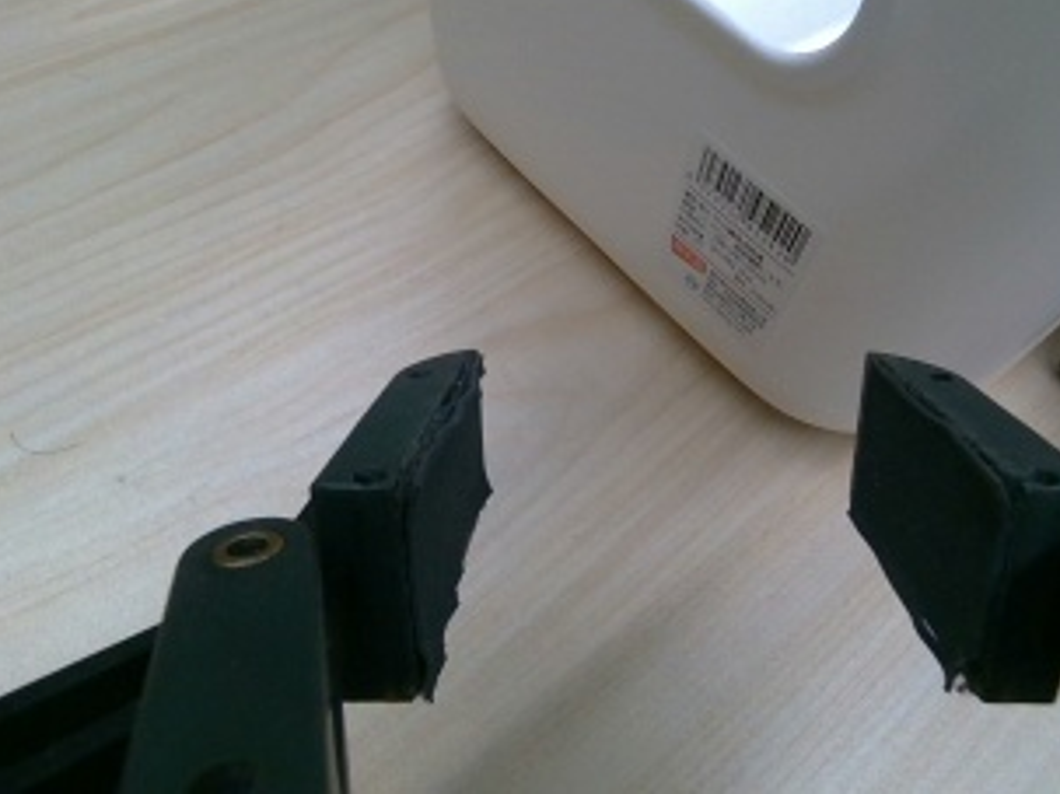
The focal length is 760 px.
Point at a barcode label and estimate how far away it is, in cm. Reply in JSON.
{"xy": [739, 239], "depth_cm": 13.9}
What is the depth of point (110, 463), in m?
0.16
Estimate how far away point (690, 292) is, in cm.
16.4
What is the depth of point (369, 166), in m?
0.20
